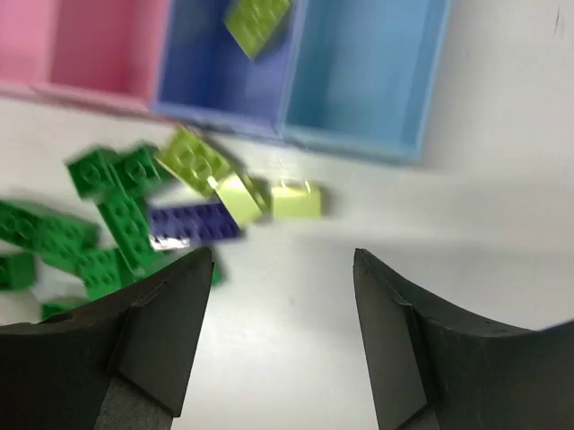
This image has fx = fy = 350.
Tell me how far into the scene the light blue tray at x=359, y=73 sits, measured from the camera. From the viewpoint of this photo, the light blue tray at x=359, y=73 is 24.4cm away.
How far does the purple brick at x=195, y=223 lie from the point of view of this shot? From where the picture was taken, the purple brick at x=195, y=223 is about 25.4cm away.
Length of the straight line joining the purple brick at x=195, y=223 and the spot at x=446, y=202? The Euclidean distance from the purple brick at x=195, y=223 to the spot at x=446, y=202 measures 17.7cm.
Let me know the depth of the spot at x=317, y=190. The z-distance from the camera to the spot at x=317, y=190 is 22.5cm.
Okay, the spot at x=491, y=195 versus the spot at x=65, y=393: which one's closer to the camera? Depth-wise, of the spot at x=491, y=195 and the spot at x=65, y=393, the nearer is the spot at x=65, y=393.
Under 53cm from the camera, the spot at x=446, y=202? Yes.
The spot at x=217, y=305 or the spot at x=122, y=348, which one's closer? Of the spot at x=122, y=348 and the spot at x=217, y=305, the lower depth value goes to the spot at x=122, y=348.
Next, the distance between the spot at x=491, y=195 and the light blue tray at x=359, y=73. The real-world distance between the spot at x=491, y=195 and the light blue tray at x=359, y=73 is approximately 12.3cm.
